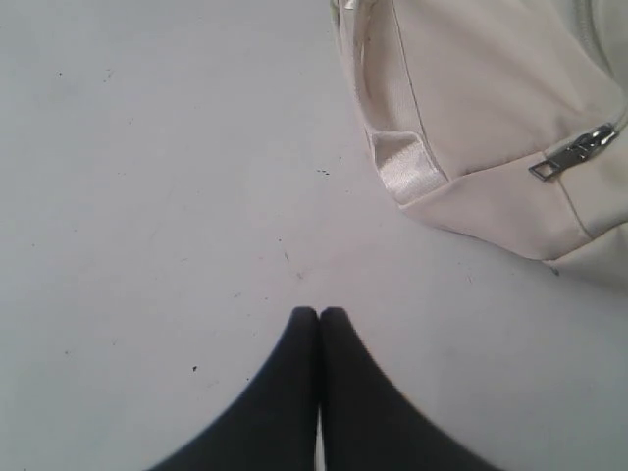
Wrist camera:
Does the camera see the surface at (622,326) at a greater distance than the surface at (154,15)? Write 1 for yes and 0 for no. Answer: 0
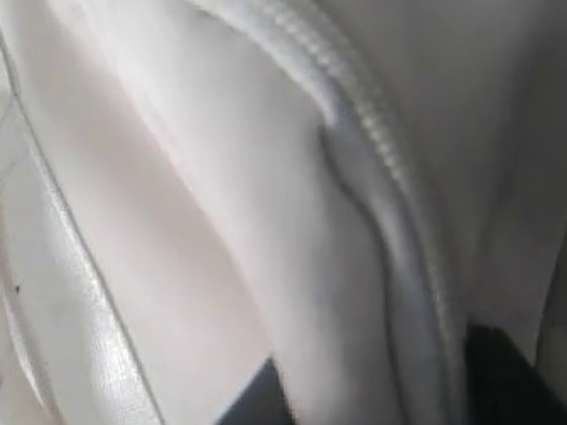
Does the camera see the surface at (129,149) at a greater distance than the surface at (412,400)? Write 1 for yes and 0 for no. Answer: 1
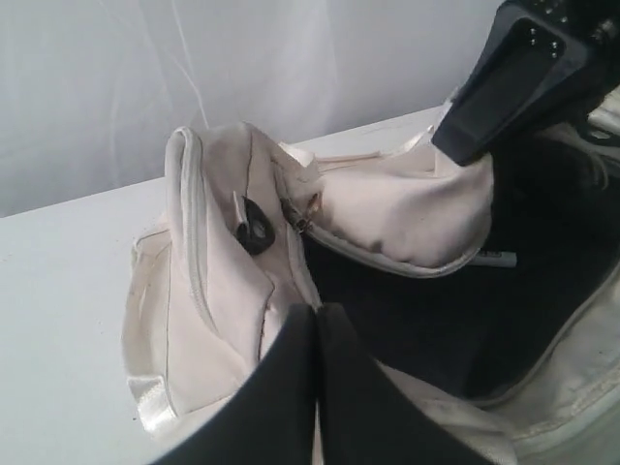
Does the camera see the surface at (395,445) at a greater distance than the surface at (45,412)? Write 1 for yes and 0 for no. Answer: 0
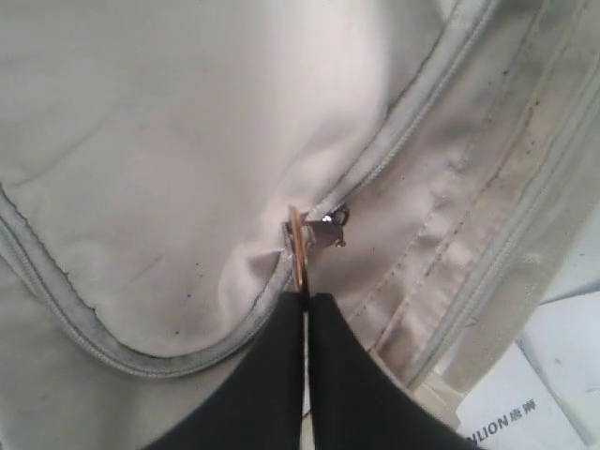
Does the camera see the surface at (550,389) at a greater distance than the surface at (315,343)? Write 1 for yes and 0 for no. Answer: 1
